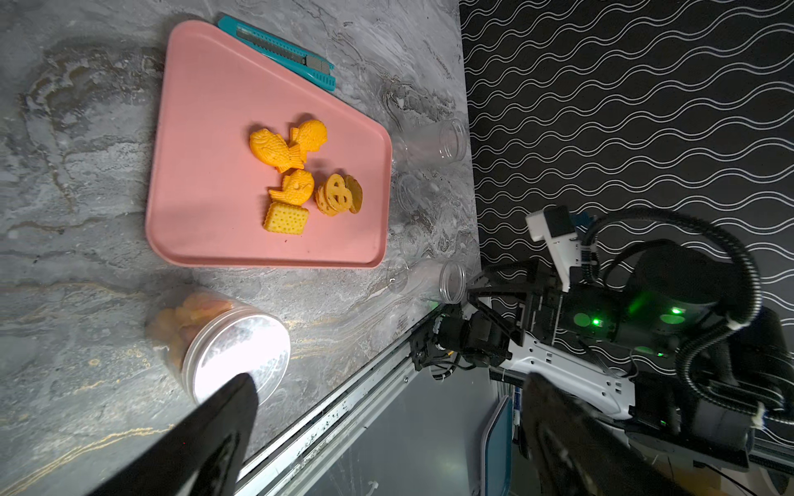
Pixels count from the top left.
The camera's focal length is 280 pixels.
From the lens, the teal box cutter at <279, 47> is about 12.7 inches away.
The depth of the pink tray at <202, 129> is 10.7 inches.
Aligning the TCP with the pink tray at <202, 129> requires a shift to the left.
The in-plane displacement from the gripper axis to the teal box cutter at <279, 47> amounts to 5.1 inches left and 4.9 inches up.
